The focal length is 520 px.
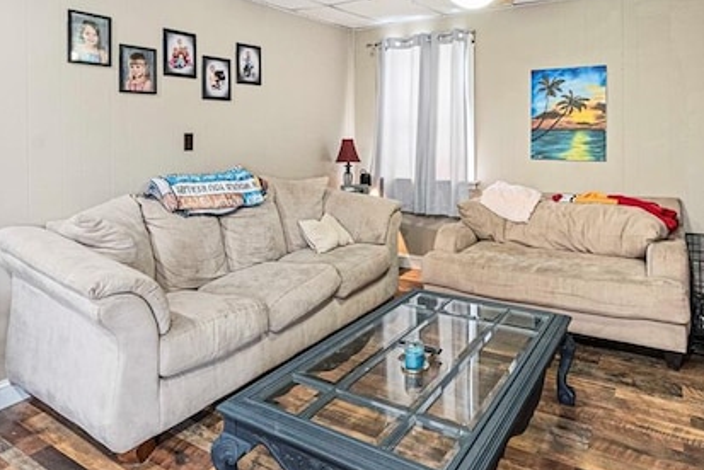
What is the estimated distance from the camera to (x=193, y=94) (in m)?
3.61

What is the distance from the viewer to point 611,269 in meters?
3.09

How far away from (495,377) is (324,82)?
3.56 m

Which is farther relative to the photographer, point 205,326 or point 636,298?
point 636,298

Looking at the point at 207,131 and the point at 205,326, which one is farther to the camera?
the point at 207,131

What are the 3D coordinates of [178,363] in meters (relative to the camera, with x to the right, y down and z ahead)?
(-0.71, 0.53, 2.24)

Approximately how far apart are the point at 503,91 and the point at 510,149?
1.63 ft

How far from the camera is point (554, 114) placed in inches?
161

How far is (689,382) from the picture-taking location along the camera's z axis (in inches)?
105

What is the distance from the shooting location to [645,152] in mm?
3753

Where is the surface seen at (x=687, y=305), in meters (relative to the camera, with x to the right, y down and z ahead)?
(1.83, 0.39, 2.74)

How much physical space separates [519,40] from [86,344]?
3.76 metres

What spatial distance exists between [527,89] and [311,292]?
2612 mm

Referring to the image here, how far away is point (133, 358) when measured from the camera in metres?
2.12

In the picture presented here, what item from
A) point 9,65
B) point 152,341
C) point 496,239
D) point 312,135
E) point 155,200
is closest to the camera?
point 152,341

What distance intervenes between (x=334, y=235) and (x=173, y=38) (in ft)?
5.55

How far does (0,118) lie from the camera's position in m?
2.66

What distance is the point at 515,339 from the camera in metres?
2.25

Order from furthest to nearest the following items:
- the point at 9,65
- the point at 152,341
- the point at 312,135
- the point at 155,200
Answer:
the point at 312,135
the point at 155,200
the point at 9,65
the point at 152,341

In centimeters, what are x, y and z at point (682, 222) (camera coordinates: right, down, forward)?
(240, -9, 361)

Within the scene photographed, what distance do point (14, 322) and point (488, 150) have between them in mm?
3531

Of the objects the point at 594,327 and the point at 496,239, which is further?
the point at 496,239

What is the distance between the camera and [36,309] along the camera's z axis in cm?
249
